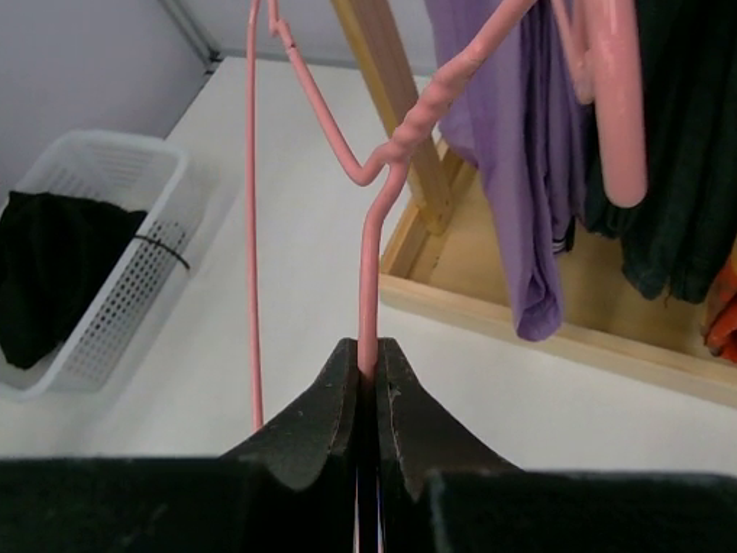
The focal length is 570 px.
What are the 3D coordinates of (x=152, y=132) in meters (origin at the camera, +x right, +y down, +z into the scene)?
(-0.369, -0.247, 0.975)

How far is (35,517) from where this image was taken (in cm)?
3.3

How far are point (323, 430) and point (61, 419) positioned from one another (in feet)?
2.387

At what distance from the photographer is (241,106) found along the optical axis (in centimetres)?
88.5

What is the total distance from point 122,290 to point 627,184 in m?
0.621

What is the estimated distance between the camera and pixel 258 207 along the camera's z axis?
0.764 metres

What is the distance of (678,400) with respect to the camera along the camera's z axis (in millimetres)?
489

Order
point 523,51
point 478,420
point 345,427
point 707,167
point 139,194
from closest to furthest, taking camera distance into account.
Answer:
point 345,427 → point 523,51 → point 707,167 → point 478,420 → point 139,194

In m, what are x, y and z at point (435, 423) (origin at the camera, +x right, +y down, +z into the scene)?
(0.011, 0.023, 0.090)

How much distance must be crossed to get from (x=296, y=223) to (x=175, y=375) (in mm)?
235

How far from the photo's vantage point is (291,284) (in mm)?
685

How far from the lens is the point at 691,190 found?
30.0 cm

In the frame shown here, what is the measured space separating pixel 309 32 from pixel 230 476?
91.0cm

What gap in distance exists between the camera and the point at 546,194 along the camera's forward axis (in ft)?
1.146

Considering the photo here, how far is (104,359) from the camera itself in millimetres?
679

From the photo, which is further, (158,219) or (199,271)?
(199,271)

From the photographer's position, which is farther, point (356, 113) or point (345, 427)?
point (356, 113)
